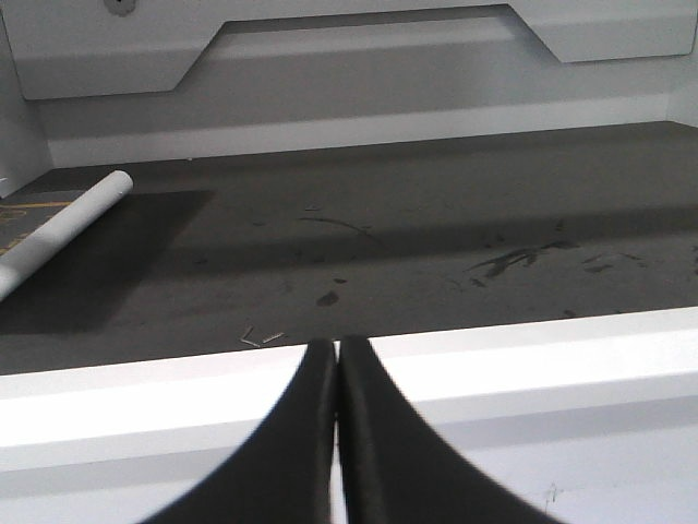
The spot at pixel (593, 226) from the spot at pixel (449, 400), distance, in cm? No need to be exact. approximately 36 cm
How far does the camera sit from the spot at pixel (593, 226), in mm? approximately 586 mm
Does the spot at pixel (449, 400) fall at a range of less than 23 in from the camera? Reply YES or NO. YES
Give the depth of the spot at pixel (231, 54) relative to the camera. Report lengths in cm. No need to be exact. approximately 96 cm
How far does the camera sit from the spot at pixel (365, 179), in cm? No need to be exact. approximately 82 cm
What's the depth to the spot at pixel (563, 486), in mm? approximately 368 mm
